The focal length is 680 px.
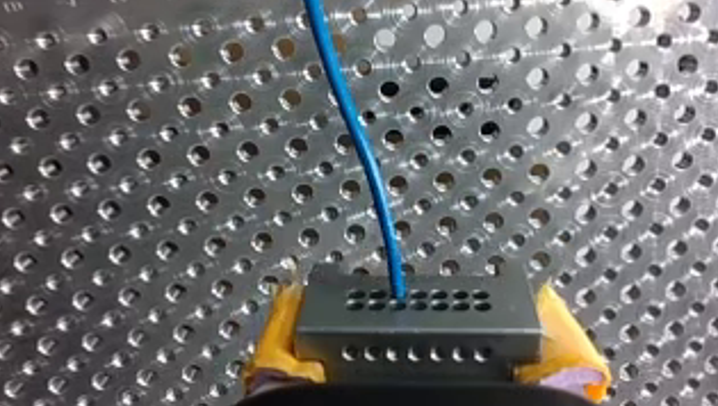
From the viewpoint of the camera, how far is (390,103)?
279mm

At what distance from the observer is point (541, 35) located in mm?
269

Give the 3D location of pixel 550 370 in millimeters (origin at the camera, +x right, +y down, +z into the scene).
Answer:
(31, 27, 108)

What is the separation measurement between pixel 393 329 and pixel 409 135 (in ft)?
0.582

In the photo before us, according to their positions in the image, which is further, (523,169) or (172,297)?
(172,297)

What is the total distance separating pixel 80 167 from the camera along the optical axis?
0.291 meters

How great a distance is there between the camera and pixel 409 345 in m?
0.113

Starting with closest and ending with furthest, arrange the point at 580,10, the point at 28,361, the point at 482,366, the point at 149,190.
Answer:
the point at 482,366 → the point at 580,10 → the point at 149,190 → the point at 28,361

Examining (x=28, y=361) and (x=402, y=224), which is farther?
(x=28, y=361)

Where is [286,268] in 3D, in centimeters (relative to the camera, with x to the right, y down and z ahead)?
(-3.2, 2.8, 30.2)

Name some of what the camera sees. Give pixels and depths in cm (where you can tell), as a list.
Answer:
- connector [418, 315]: 11.5 cm
- blue cable [363, 149]

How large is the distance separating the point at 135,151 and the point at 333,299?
19.1 cm

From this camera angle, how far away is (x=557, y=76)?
0.273 m

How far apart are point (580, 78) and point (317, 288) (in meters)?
0.193

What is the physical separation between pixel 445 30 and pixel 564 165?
0.075 m

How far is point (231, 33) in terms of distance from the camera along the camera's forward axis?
0.273 meters

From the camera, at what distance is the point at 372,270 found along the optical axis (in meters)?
0.302

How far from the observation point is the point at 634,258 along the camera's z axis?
0.973ft
